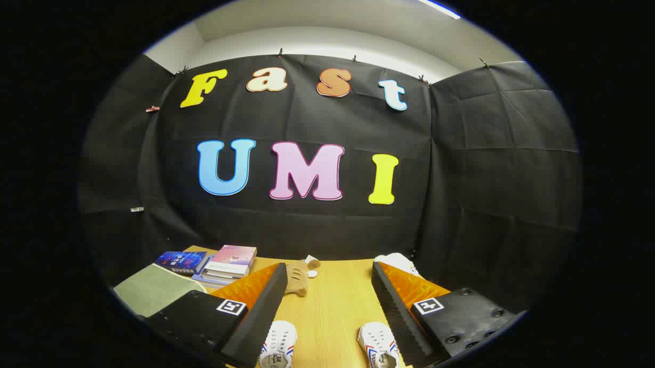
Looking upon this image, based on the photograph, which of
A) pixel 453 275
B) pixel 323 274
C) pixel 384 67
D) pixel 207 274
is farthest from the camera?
pixel 384 67

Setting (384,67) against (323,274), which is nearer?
(323,274)

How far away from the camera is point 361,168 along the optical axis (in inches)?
35.39

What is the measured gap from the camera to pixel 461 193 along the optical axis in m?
0.800

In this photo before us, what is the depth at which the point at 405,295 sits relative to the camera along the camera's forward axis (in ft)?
0.256

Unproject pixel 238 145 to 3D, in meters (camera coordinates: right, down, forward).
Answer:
(-0.441, -0.225, 0.772)

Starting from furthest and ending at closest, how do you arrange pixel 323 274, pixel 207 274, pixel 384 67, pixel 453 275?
pixel 384 67, pixel 453 275, pixel 323 274, pixel 207 274

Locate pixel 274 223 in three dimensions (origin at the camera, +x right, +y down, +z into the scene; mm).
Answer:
(-263, 217, 811)

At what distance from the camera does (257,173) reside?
795 millimetres

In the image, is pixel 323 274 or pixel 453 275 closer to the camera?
pixel 323 274

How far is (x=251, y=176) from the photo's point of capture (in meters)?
0.790

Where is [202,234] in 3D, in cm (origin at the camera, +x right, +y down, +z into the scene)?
(-70.7, 31.0, 76.3)

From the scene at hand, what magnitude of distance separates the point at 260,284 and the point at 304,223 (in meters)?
0.757

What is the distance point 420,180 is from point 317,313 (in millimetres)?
989

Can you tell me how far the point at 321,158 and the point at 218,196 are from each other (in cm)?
56.7

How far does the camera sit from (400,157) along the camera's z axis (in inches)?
37.52

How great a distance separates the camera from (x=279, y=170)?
0.815m

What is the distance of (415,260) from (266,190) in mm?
1079

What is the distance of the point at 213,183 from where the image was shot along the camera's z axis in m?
0.752

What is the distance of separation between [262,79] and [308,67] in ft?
0.917

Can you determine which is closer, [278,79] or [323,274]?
[323,274]

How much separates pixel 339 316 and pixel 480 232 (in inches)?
33.59

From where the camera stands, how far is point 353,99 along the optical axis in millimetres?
889
